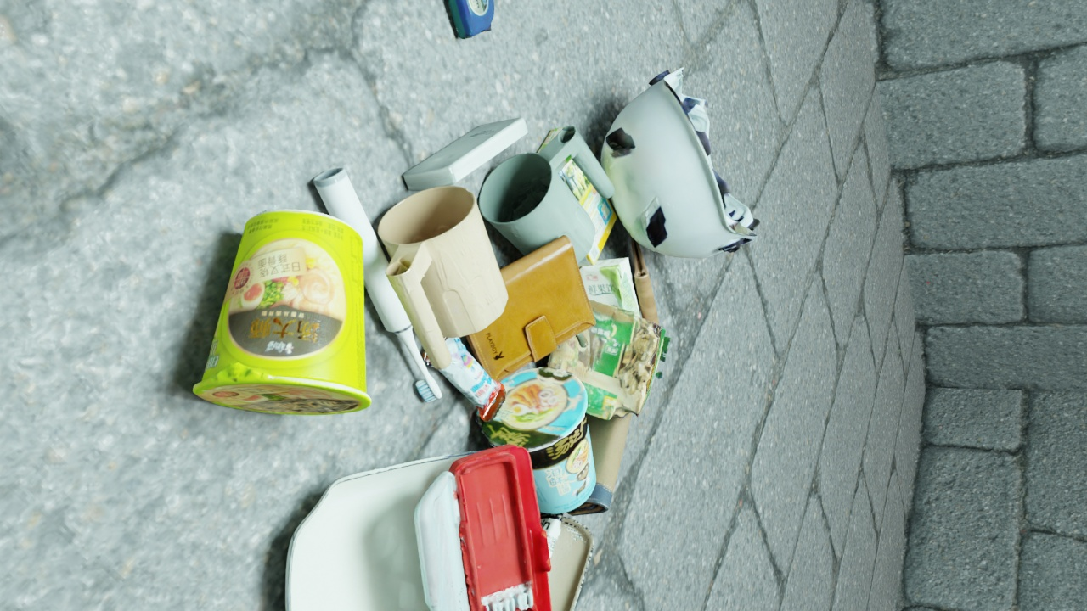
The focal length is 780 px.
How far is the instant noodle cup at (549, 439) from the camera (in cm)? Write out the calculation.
Edge pixels: (541, 367), (541, 514)
True size ~ 14.7 cm
Size in pixels = 514 - 367 = 147 px
Distance = focal length * true size / size in pixels = 780 * 14.7 / 147 = 78.0 cm
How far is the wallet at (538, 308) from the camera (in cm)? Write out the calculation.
Edge pixels: (468, 343), (582, 281)
True size ~ 12.8 cm
Size in pixels = sqrt((582 - 468)**2 + (343 - 281)**2) = 130 px
Distance = focal length * true size / size in pixels = 780 * 12.8 / 130 = 76.8 cm
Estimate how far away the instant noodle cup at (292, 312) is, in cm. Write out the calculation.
Edge pixels: (280, 211), (280, 414)
True size ~ 13.9 cm
Size in pixels = 414 - 211 = 203 px
Distance = focal length * true size / size in pixels = 780 * 13.9 / 203 = 53.4 cm
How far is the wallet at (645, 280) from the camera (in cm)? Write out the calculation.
Edge pixels: (633, 239), (651, 322)
True size ~ 10.7 cm
Size in pixels = sqrt((651 - 633)**2 + (322 - 239)**2) = 85 px
Distance = focal length * true size / size in pixels = 780 * 10.7 / 85 = 98.2 cm
